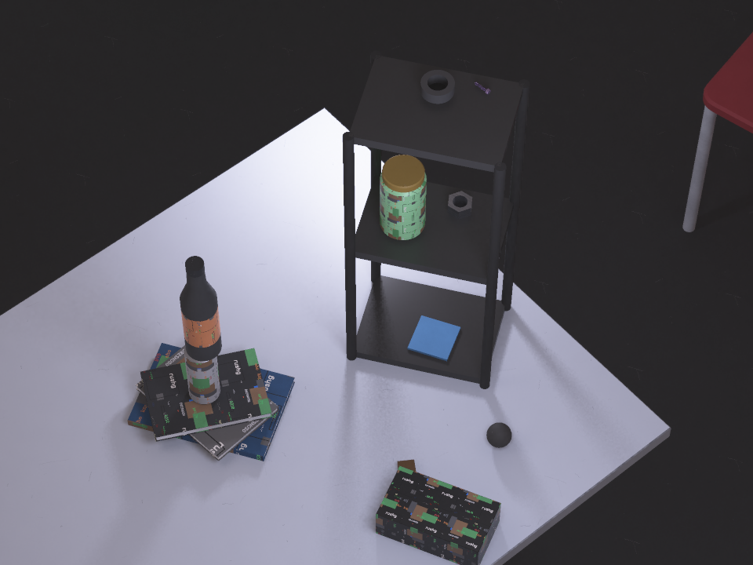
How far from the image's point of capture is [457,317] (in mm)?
3933

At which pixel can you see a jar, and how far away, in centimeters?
(402, 197), 356.7 centimeters

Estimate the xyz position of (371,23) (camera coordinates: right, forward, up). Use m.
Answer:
(-0.012, 5.480, 0.632)

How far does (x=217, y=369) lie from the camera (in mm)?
3749

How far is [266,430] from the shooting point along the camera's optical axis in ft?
12.47

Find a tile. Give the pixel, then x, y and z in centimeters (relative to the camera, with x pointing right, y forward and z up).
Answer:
[434, 338], at (10.0, 390.1, -9.7)

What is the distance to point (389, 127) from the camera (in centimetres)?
342.7

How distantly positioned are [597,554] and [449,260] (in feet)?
3.92

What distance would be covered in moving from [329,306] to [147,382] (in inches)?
14.28

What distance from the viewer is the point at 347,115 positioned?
208.98 inches

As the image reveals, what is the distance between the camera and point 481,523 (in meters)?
3.64

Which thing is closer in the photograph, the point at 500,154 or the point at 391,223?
the point at 500,154

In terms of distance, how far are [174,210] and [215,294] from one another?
1.754 feet

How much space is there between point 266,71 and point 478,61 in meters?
0.51

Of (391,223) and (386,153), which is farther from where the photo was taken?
(386,153)

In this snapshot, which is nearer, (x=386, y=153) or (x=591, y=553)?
(x=591, y=553)

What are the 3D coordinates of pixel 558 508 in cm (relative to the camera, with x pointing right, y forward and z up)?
(30.1, 372.9, -37.4)

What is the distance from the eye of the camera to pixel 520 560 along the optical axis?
4.62 m

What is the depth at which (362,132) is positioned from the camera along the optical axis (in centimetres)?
342.2
